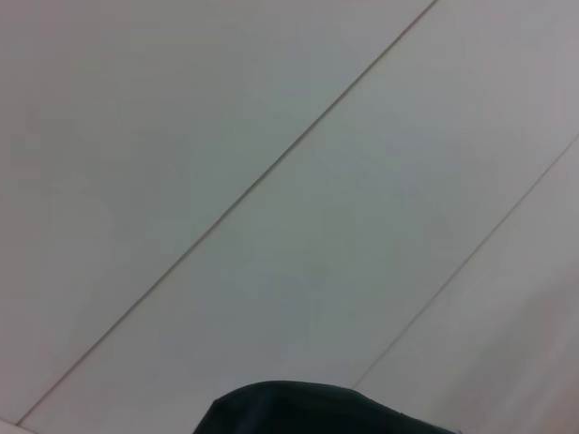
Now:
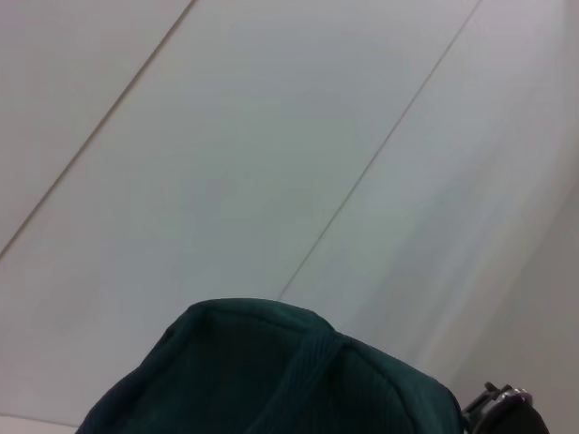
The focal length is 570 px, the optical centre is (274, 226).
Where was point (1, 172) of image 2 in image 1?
[140, 244]
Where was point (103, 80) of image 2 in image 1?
[236, 176]
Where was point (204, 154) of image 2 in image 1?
[306, 246]
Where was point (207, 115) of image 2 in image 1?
[315, 213]
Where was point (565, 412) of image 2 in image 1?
out of view
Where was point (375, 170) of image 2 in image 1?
[462, 277]
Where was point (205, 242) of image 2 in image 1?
[292, 325]
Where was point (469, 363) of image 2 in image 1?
out of view
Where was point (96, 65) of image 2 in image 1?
[232, 164]
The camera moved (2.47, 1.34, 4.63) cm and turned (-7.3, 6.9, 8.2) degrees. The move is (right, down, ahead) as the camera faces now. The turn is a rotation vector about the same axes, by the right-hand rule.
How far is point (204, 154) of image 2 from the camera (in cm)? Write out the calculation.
In image 1: (306, 246)
Lens distortion: small
Corrected for the turn = (306, 246) rotated by (7.3, -6.9, -8.2) degrees = (235, 174)
Parallax in x = 235 - 204 = 31 px
Pixels from centre = 235 - 274 = -39 px
Depth = (focal length * move right - pixels from centre * move ahead) / parallax = (570 * 2.47 - (-39) * 4.63) / 31 = (1407.9 - (-180.57)) / 31 = 1588.47 / 31 = 51.2 cm
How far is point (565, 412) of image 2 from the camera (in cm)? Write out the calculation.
In image 1: out of view, so can't triangulate
Depth by eye ~ 151.7 cm
